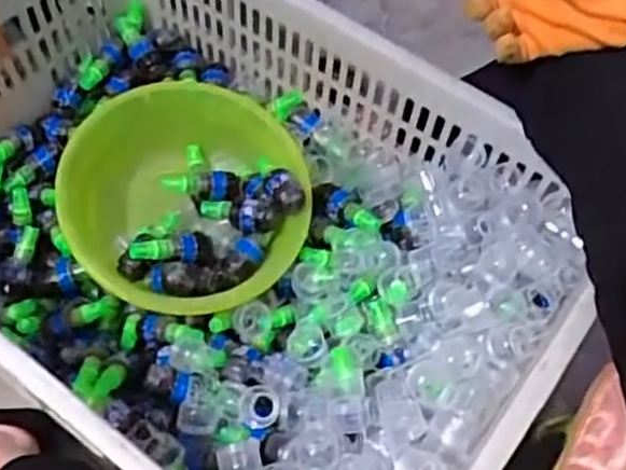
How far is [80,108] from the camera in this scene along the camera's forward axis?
840 mm

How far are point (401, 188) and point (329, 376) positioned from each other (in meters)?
0.210

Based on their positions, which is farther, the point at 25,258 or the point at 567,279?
the point at 25,258

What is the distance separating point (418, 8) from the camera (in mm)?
1132

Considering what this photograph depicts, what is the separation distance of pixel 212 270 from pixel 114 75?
0.947ft

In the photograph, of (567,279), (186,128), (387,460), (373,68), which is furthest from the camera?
(186,128)

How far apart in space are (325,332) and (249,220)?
0.130 metres

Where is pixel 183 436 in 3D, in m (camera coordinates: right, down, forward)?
(-0.107, 0.166, 0.624)

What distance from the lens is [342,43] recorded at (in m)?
0.726

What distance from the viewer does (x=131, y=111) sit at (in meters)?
0.739

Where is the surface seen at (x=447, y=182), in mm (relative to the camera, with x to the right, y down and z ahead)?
(125, -48, 709)

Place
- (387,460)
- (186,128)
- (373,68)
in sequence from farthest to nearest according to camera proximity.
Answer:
(186,128) > (373,68) > (387,460)

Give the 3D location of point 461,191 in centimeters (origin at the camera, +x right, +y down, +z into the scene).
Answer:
(13.5, -4.0, 69.7)

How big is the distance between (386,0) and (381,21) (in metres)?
0.042

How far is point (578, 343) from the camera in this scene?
1.798 feet

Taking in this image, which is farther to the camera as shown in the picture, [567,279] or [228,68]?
[228,68]

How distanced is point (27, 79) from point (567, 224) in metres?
0.569

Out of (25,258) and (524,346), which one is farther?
(25,258)

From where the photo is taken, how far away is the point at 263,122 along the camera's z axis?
788 mm

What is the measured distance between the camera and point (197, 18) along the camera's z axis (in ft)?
2.781

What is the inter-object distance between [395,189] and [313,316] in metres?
0.157

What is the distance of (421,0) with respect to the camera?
113.6 centimetres

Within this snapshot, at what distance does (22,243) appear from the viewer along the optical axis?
75.8 cm
